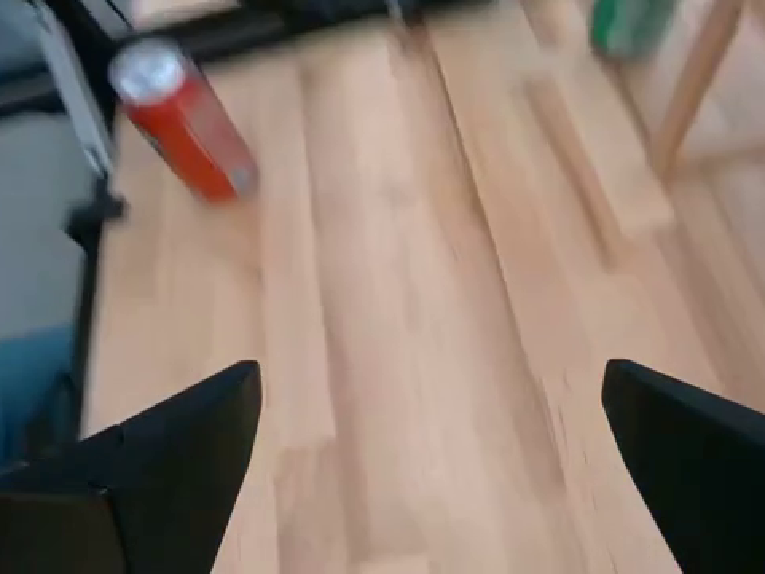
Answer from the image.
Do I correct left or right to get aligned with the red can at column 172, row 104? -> left
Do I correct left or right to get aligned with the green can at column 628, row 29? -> right
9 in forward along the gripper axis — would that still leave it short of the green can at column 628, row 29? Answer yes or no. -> yes
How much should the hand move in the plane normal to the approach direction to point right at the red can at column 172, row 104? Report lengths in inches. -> left 6.5 in / up 2.0 in
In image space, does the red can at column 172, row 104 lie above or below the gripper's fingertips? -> above
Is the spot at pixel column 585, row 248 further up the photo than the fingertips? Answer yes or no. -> yes
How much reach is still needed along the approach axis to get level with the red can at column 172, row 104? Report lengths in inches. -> around 11.5 in
